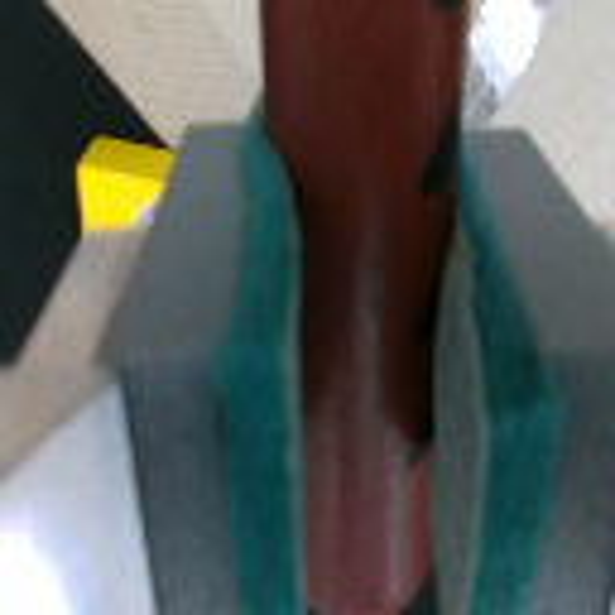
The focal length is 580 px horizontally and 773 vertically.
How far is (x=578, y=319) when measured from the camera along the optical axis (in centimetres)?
5.5

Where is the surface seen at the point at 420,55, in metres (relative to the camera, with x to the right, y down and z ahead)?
(0.013, -0.021, 0.065)

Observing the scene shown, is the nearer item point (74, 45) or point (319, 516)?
point (319, 516)

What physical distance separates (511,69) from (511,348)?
6.56 inches

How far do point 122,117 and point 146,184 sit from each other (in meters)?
0.021

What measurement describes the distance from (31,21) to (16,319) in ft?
0.324

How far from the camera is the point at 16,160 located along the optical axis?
23.0 cm

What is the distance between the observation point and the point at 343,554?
0.089 m

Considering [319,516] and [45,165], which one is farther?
[45,165]

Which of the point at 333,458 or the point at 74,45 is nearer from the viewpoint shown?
the point at 333,458

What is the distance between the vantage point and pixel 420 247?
0.241 feet

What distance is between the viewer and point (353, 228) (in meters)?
0.071

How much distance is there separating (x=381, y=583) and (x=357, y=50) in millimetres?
60

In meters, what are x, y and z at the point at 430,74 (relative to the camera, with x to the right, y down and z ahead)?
(0.014, -0.020, 0.066)

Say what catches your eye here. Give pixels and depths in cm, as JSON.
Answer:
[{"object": "brown sausage", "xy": [362, 146], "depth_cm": 6.7}, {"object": "block", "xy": [127, 180], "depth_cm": 22.4}]

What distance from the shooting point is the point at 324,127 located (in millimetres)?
68

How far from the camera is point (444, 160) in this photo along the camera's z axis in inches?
2.81

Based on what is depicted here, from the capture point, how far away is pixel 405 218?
0.071 m
